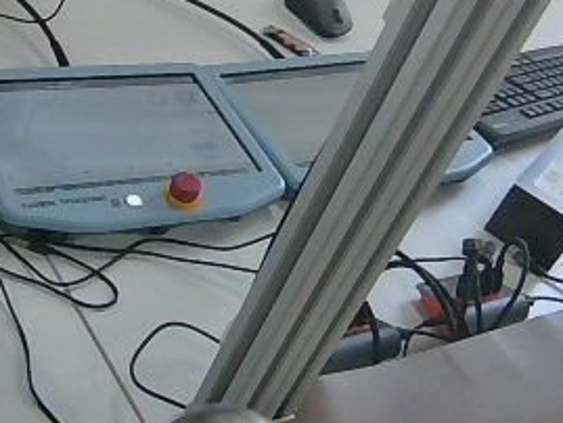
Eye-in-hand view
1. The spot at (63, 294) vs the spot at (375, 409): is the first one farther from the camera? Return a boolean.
true
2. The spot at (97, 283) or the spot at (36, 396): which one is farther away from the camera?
spot at (97, 283)
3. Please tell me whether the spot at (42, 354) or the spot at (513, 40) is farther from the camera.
spot at (42, 354)
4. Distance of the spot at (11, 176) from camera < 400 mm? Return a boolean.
false
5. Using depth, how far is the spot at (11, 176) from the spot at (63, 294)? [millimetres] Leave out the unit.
124
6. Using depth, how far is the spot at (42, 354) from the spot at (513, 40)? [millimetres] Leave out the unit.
366
